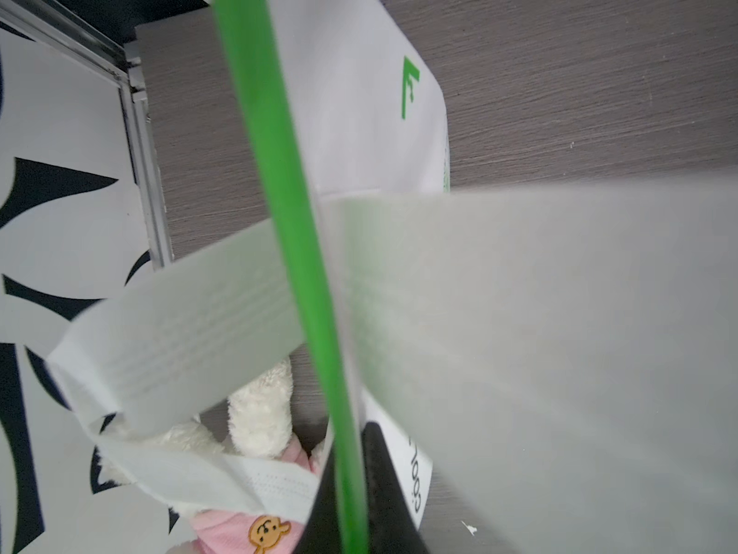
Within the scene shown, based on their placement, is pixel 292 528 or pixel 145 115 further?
pixel 145 115

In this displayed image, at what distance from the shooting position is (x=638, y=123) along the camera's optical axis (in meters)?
0.316

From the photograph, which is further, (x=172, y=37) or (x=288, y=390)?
(x=172, y=37)

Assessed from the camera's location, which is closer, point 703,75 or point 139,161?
point 703,75

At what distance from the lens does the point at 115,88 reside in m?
0.389

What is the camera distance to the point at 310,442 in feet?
1.214

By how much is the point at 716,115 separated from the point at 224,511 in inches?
23.01

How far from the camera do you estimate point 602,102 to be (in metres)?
0.317

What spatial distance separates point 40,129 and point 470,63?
1.508 ft

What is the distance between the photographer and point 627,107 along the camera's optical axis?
31.6 centimetres

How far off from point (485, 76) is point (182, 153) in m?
0.352

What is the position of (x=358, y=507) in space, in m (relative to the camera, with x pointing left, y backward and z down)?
(0.002, -0.066, 0.045)

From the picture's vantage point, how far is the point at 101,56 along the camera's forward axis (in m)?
0.354

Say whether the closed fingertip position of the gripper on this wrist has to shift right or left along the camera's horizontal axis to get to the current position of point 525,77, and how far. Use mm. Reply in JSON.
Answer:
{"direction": "right", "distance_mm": 165}

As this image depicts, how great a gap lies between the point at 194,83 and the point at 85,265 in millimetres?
236

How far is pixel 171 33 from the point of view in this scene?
0.344m

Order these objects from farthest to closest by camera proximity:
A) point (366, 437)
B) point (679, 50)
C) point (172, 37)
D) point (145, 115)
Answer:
1. point (145, 115)
2. point (172, 37)
3. point (679, 50)
4. point (366, 437)

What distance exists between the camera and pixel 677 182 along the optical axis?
31.9 centimetres

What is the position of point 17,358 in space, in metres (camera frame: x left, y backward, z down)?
(0.322, -0.269, 0.070)

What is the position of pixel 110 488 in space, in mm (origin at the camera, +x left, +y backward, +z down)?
(293, -342, 223)

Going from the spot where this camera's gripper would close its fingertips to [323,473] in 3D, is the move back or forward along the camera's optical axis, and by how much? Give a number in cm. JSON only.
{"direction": "back", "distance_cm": 2.3}

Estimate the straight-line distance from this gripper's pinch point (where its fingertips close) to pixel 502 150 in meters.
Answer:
0.322

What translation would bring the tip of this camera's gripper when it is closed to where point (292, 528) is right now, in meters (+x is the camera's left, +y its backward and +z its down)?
(0.070, -0.206, 0.180)

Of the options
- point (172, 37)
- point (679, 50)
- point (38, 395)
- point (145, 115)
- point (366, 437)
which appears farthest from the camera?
point (145, 115)

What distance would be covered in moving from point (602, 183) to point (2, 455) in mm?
601

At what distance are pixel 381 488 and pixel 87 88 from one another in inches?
20.78

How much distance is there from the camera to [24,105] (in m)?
0.292
